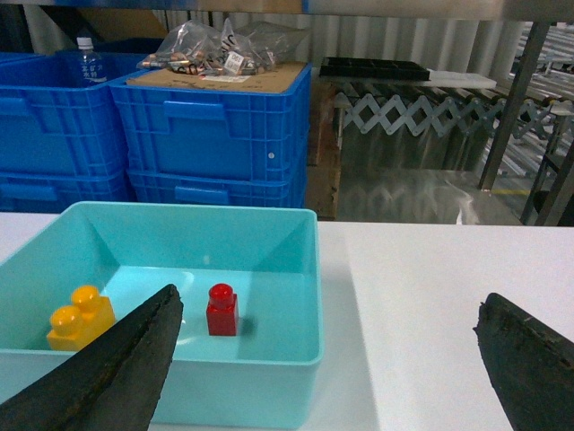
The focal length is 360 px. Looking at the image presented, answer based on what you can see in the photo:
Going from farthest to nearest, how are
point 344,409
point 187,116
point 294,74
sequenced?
point 294,74
point 187,116
point 344,409

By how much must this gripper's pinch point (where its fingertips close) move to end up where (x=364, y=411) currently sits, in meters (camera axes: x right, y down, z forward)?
(0.060, 0.156, 0.241)

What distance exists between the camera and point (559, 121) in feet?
4.739

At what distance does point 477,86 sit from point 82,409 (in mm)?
1821

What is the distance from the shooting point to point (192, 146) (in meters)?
0.641

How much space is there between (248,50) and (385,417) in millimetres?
747

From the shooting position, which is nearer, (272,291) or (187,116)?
(272,291)

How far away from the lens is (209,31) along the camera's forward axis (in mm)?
777

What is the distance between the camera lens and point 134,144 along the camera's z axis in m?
0.656

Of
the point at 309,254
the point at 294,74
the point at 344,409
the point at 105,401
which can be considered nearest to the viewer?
the point at 105,401

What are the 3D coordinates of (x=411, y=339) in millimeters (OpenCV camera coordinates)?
(138, 135, 419)

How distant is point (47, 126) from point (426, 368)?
0.680m

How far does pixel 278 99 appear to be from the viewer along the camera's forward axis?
1.902 feet

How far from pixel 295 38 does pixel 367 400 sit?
815 mm

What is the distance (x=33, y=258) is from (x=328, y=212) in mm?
850

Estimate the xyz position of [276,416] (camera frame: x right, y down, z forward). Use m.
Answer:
(-0.013, 0.164, 0.306)

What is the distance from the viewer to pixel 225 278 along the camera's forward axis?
0.490 meters

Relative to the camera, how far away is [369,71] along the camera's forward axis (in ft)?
4.986

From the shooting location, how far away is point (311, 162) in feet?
3.487

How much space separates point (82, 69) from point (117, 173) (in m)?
0.385

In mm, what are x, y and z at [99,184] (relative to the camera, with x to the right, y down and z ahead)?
(-354, -73, 657)

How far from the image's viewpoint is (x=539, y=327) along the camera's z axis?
85 mm

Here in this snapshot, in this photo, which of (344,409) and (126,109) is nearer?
(344,409)

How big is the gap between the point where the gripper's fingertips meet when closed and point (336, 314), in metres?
0.361

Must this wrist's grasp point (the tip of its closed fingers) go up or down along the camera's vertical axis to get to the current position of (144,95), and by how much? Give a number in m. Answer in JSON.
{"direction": "up", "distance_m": 0.240}

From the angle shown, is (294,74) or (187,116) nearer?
(187,116)

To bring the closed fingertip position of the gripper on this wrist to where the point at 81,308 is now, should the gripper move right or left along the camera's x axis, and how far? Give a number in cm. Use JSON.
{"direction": "left", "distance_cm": 22.2}
